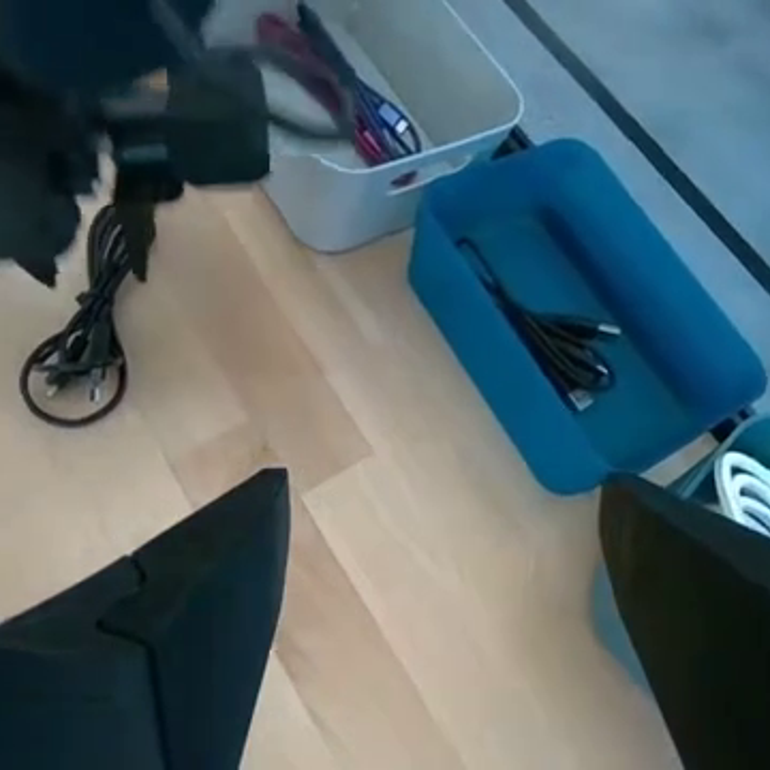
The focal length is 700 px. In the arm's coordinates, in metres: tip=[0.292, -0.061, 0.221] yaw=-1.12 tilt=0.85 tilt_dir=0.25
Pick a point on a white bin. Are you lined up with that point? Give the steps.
White bin: at (392, 88)
Going straight down, the gripper lands at: (298, 651)
Error right in the image: about 0.045 m
Error up in the image: about 0.365 m
Image right, in the arm's axes = (cos(yaw), sin(yaw)) = (cos(-1.12), sin(-1.12)) = (0.436, -0.900)
Image up, in the arm's axes = (-sin(yaw), cos(yaw)) = (0.900, 0.436)
Move = error right * image right + error up * image up = 0.045 * (0.436, -0.900) + 0.365 * (0.900, 0.436) = (0.348, 0.119) m
New position = tip + move = (0.292, -0.061) + (0.348, 0.119) = (0.640, 0.058) m
Length of the move = sqrt(0.348^2 + 0.119^2) = 0.368 m
Lined up (within 0.02 m)? 0.368 >= 0.02, so no
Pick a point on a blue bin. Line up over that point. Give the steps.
Blue bin: at (593, 341)
Going straight down, the gripper lands at: (298, 651)
Error right in the image: about 0.169 m
Error up in the image: about 0.178 m
Image right, in the arm's axes = (cos(yaw), sin(yaw)) = (cos(-1.12), sin(-1.12)) = (0.436, -0.900)
Image up, in the arm's axes = (-sin(yaw), cos(yaw)) = (0.900, 0.436)
Move = error right * image right + error up * image up = 0.169 * (0.436, -0.900) + 0.178 * (0.900, 0.436) = (0.234, -0.074) m
New position = tip + move = (0.292, -0.061) + (0.234, -0.074) = (0.526, -0.135) m
Length of the move = sqrt(0.234^2 + (-0.074)^2) = 0.245 m
Lined up before moving (within 0.02 m)? 0.245 >= 0.02, so no
